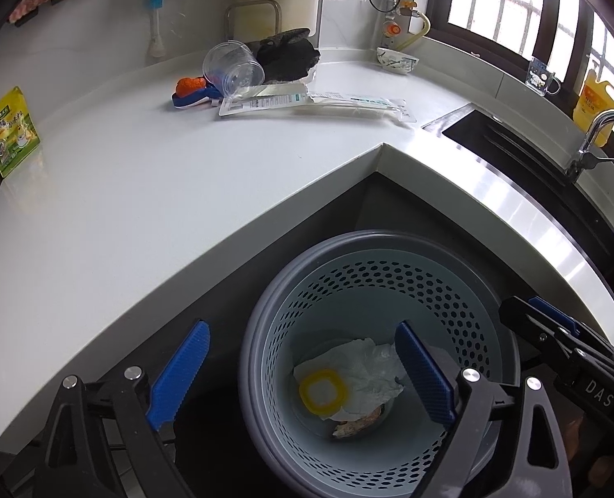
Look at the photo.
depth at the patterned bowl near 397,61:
47.7cm.
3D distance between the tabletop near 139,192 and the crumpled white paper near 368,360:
40.8cm.
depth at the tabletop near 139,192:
16.2cm.
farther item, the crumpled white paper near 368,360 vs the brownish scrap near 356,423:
The crumpled white paper.
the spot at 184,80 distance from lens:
26.4cm.
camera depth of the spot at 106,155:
19.9cm.
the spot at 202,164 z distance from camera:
18.6cm.
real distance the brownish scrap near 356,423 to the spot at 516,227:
35.2cm.
